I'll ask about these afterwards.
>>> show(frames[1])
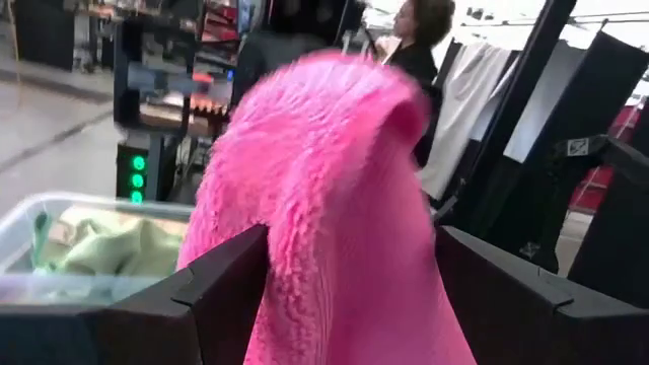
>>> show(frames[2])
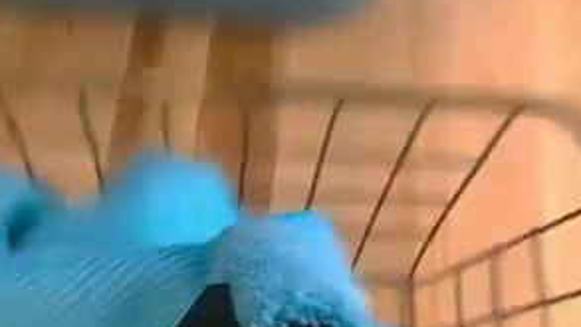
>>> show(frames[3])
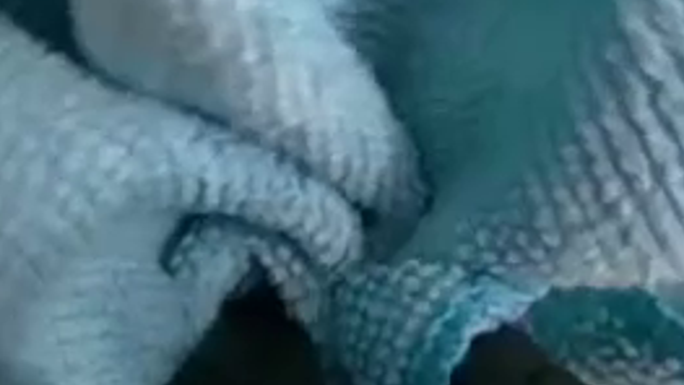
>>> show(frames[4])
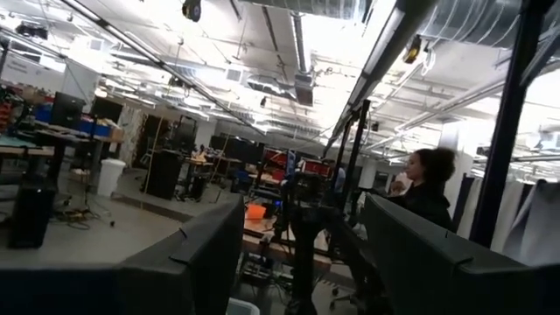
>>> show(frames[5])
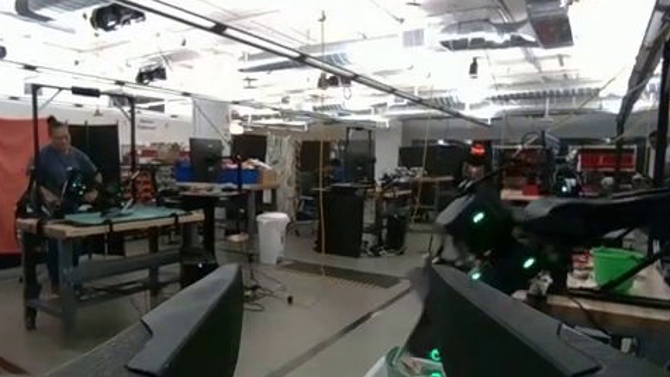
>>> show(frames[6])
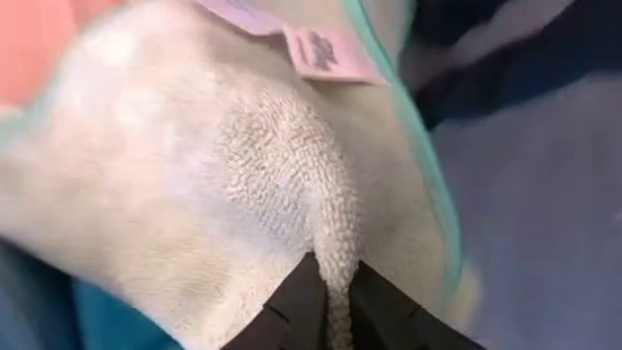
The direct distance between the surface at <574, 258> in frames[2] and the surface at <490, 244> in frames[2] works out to 40 millimetres.
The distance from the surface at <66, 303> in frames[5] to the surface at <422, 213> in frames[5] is 4729 millimetres.
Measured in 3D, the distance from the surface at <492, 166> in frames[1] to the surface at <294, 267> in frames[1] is 597 millimetres.
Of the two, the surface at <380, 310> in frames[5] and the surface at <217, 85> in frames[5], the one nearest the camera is the surface at <380, 310> in frames[5].
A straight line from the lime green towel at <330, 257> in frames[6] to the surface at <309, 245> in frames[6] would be 15 millimetres long.
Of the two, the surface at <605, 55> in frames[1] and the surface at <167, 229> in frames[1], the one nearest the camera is the surface at <167, 229> in frames[1].
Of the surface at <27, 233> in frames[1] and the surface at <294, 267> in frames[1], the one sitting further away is the surface at <27, 233> in frames[1].
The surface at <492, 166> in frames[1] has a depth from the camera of 595 millimetres.
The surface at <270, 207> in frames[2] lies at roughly 330 millimetres from the camera.
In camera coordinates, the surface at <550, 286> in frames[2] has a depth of 331 millimetres.
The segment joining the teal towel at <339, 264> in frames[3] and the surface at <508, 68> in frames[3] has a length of 28 millimetres.
